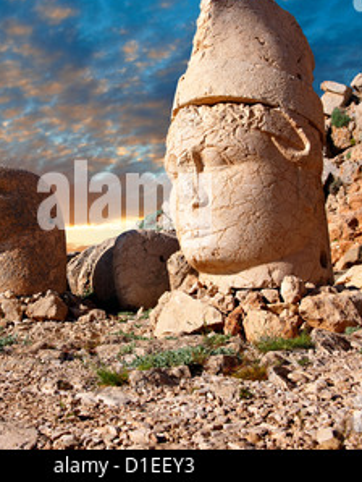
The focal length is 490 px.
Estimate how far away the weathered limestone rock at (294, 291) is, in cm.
485.5
